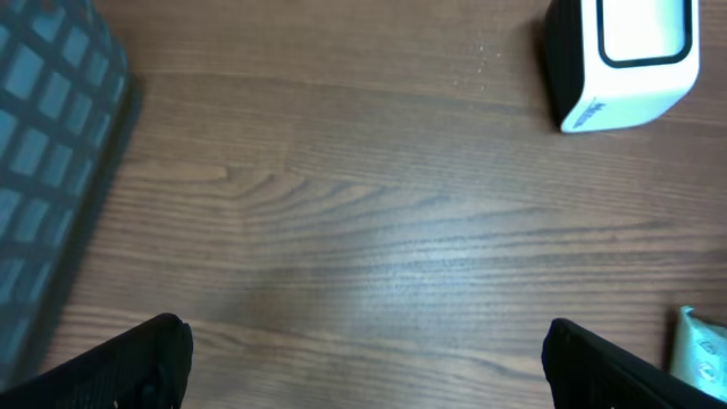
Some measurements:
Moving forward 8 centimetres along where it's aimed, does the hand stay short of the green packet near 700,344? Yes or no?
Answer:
yes
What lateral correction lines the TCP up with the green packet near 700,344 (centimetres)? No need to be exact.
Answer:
right 24
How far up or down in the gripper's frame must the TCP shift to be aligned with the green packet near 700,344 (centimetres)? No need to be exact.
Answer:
down 13
